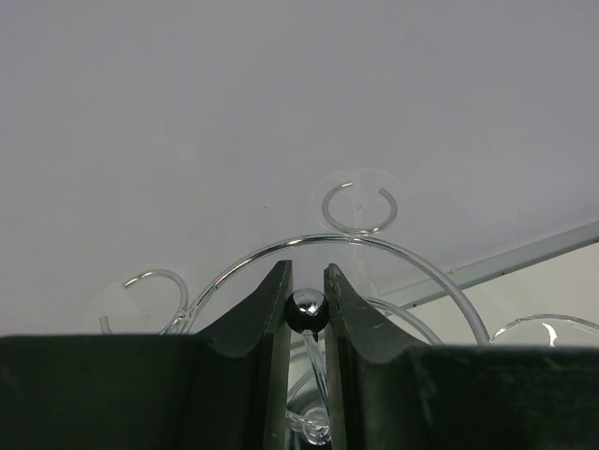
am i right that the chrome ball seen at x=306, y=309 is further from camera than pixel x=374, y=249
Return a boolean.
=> false
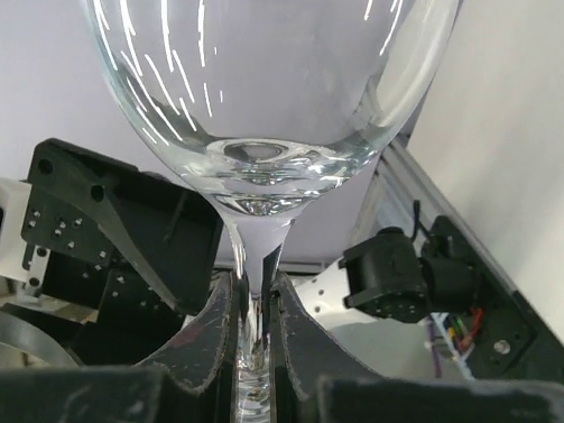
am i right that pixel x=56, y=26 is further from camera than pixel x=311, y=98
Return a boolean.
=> true
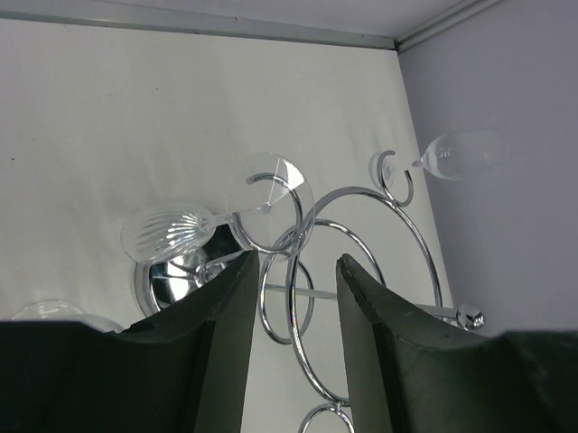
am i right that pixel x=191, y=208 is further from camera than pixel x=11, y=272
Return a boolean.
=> true
